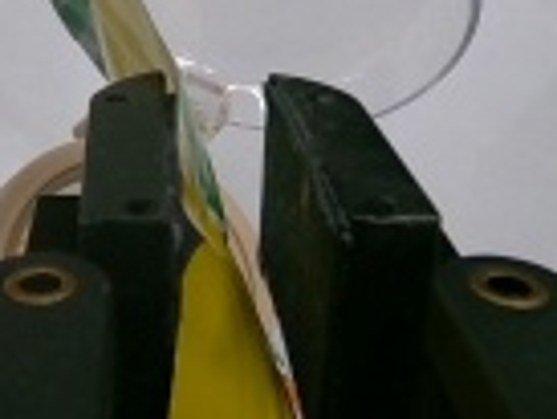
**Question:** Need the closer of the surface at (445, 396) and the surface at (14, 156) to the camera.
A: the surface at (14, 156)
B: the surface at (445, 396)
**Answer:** B: the surface at (445, 396)

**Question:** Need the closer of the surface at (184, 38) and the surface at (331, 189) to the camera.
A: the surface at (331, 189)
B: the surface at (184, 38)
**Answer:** A: the surface at (331, 189)

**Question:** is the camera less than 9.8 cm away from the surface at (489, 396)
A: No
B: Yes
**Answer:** B: Yes

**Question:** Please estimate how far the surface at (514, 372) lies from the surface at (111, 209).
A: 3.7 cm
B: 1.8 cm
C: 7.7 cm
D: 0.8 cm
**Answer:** A: 3.7 cm

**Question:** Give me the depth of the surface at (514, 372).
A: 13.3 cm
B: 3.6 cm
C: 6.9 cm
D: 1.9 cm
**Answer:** C: 6.9 cm

